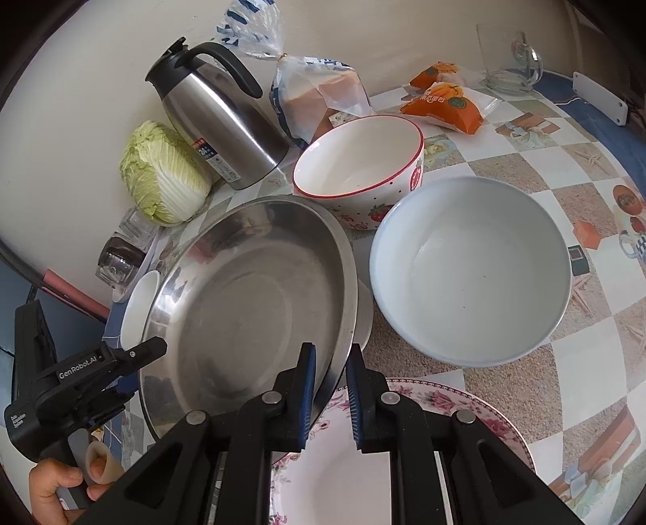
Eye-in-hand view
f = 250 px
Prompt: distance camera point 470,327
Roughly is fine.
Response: 13 centimeters

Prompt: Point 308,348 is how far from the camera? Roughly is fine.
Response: 11 centimeters

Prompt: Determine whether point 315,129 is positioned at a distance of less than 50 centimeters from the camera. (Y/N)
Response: Y

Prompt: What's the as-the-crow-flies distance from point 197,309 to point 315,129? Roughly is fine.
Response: 26 centimeters

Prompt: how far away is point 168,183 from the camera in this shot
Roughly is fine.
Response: 33 centimeters

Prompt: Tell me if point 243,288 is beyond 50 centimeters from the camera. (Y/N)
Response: N

